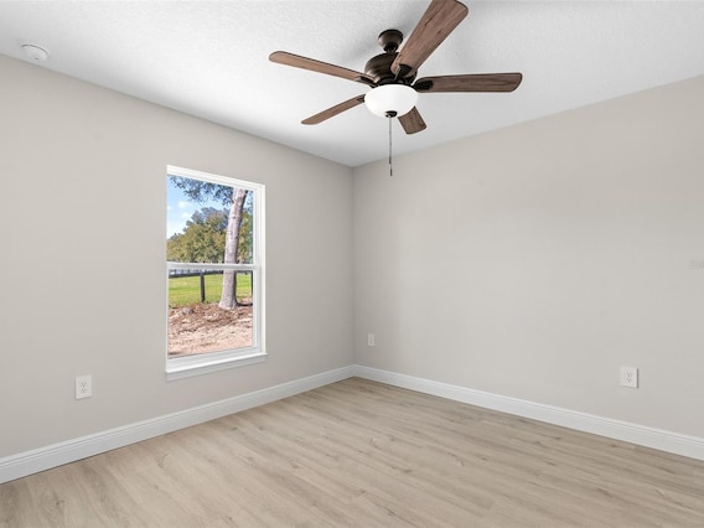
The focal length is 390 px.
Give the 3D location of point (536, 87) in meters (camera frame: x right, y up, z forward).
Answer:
(1.24, 1.20, 2.72)

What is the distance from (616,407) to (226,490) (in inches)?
105

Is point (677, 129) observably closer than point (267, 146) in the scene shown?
Yes

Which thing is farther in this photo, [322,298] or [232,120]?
[322,298]

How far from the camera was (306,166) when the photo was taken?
4.04 meters

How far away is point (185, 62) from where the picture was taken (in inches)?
90.6

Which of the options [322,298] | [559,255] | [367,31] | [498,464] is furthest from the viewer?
[322,298]

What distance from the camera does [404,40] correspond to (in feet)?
6.99

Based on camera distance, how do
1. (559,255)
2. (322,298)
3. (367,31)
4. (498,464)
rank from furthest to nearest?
(322,298) > (559,255) > (498,464) > (367,31)

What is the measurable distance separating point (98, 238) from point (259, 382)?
1785mm

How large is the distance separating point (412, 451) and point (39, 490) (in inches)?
84.6

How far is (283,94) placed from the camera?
107 inches

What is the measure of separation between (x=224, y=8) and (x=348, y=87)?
0.96m

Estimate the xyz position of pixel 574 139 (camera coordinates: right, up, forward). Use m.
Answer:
(1.70, 0.95, 3.08)

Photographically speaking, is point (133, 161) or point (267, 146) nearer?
point (133, 161)

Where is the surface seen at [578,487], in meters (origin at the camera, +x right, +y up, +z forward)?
(1.23, -1.22, 2.20)

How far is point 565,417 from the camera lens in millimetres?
3058

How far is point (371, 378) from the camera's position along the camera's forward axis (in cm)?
432

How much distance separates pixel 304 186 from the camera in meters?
4.01

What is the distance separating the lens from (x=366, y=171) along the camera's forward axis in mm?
4459

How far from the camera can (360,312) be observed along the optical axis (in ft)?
14.7

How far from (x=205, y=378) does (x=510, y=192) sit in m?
2.96

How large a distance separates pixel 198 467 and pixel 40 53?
255 centimetres
